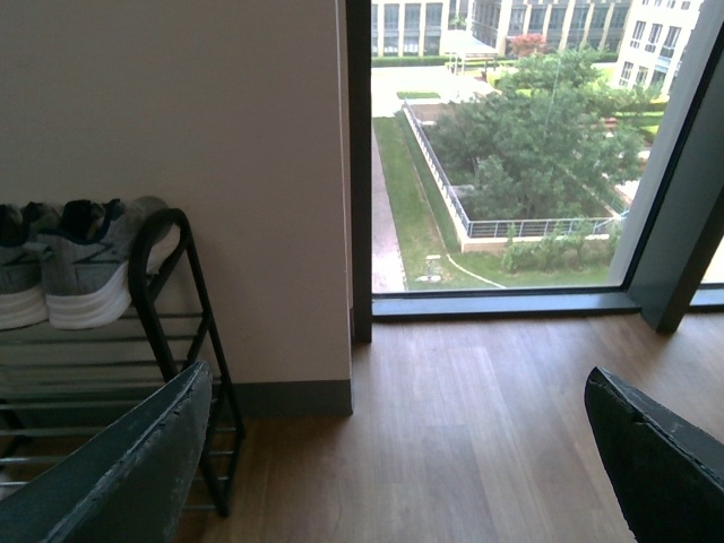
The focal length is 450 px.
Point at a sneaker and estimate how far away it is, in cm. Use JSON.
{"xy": [84, 265], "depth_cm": 49.3}
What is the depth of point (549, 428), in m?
0.97
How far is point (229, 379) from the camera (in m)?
0.85
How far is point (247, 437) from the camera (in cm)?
94.3
